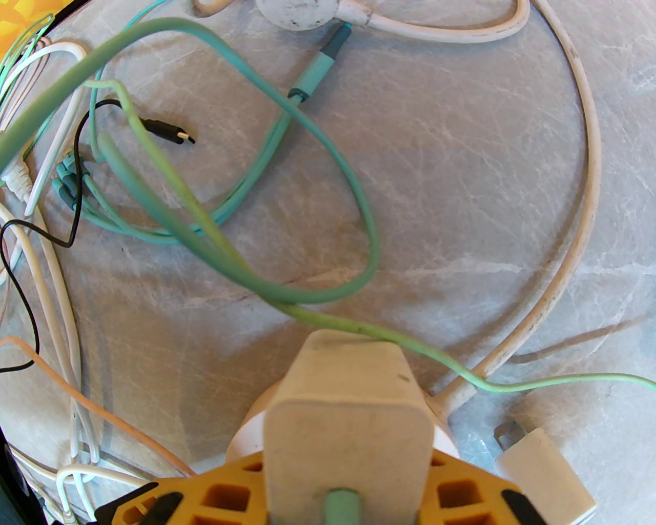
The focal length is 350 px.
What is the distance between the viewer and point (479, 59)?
4.68 inches

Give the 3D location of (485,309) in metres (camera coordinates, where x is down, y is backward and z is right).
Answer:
(0.012, -0.133, 0.064)

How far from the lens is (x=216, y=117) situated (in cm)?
13.3

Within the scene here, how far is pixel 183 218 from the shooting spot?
0.460 ft

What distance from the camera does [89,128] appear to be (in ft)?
0.448

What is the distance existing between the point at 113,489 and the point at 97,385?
9.2cm

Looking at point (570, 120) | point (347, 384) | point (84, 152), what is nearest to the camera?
point (347, 384)

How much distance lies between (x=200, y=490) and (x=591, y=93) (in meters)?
0.225

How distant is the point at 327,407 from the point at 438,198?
0.101m

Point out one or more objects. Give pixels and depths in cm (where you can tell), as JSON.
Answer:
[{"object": "loose white plug", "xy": [543, 471], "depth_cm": 10.3}, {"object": "green cable", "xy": [329, 318]}]

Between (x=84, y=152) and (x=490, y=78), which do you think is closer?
(x=490, y=78)

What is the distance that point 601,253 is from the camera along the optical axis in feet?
0.408

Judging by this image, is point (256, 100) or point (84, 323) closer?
point (256, 100)

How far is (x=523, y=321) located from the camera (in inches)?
5.15

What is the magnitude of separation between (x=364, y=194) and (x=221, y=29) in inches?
4.45

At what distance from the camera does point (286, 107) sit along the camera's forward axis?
4.75 inches

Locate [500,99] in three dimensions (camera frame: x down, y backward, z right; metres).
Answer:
(-0.080, -0.121, 0.074)

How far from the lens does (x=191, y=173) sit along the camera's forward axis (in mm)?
137
